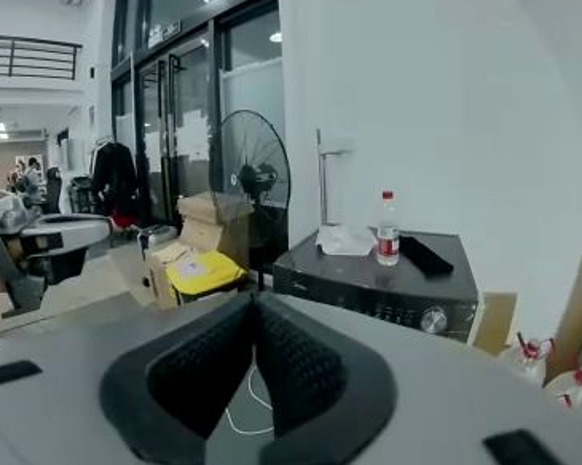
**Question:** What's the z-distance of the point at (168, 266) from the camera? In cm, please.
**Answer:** 136.5 cm

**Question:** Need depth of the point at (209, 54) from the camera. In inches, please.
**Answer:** 67.5 in

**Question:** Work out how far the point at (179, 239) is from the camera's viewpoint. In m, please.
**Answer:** 1.903 m

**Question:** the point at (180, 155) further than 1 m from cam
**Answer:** Yes

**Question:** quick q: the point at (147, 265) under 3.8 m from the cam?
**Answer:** Yes

